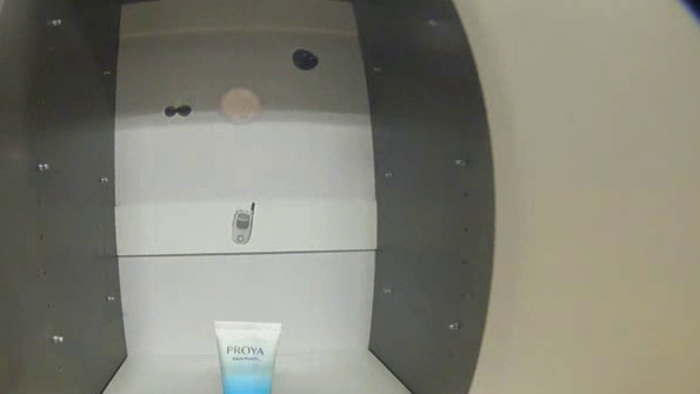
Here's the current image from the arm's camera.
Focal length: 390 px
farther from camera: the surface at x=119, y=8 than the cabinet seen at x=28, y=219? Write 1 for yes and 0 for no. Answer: 1
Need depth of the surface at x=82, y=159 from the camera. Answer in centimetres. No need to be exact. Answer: 33 cm.
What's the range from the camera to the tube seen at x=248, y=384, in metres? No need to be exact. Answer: 0.26 m.
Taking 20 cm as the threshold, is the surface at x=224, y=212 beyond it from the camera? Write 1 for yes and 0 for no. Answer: 1
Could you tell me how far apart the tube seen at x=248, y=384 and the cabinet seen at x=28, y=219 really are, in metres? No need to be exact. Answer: 0.23 m.
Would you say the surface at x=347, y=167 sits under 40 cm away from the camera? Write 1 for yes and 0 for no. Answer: 0
